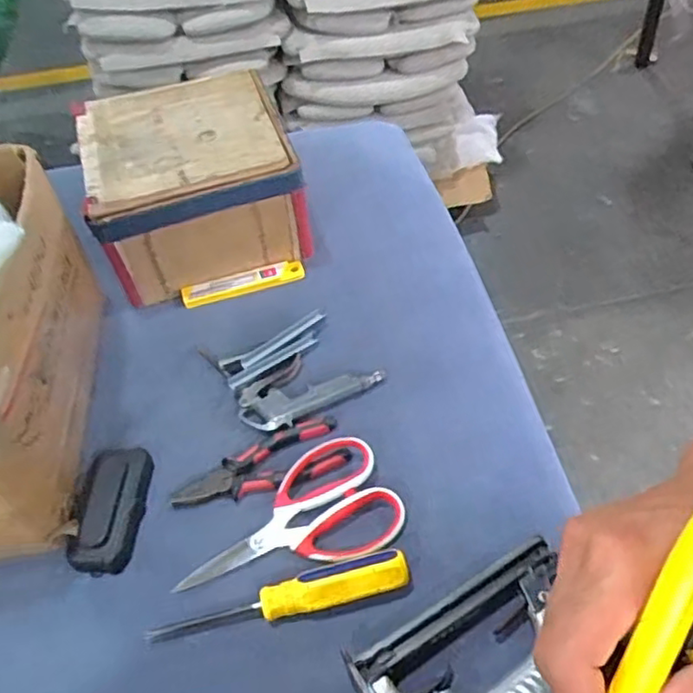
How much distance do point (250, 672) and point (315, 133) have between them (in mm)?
669

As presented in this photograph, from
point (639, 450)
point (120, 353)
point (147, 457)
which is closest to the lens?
point (147, 457)

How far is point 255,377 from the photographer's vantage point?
64.2 cm

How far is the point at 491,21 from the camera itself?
258.4cm

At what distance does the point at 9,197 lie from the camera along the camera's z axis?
60.5cm

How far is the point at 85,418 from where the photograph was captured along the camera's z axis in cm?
60.7

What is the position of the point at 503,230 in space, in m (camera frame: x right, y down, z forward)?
(0.436, -0.321, 1.849)

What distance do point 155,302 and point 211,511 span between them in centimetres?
26.8

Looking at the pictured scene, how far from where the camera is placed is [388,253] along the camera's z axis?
0.76m

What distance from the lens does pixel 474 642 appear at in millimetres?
489

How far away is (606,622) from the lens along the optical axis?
233 millimetres

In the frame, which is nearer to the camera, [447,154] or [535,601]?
[535,601]

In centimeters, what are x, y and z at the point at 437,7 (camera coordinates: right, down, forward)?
(20.2, -74.9, 147.1)

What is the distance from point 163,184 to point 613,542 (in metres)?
0.55

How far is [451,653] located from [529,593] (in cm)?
7.2

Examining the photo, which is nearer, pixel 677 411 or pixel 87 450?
pixel 87 450

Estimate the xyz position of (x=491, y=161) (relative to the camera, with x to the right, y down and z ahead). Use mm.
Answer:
(430, -548, 1974)

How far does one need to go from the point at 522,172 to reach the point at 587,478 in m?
1.00

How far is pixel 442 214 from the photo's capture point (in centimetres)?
80.9

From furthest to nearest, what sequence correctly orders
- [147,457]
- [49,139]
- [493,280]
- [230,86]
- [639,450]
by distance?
[49,139]
[493,280]
[639,450]
[230,86]
[147,457]

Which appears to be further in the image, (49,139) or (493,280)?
(49,139)

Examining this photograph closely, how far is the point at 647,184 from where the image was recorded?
1.99 metres

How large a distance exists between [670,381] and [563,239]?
0.51 m
